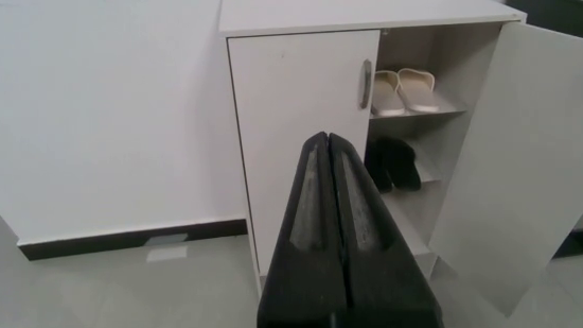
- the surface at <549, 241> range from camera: 79.2 centimetres
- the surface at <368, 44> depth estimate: 69.9 centimetres
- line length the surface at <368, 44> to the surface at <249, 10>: 27.5 centimetres
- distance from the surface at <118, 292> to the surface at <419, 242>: 105.0 centimetres
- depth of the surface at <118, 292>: 123.5 centimetres
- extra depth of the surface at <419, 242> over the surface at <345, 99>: 35.6 centimetres
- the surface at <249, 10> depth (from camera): 76.6 centimetres
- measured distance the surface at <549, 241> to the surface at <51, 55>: 132.8 centimetres
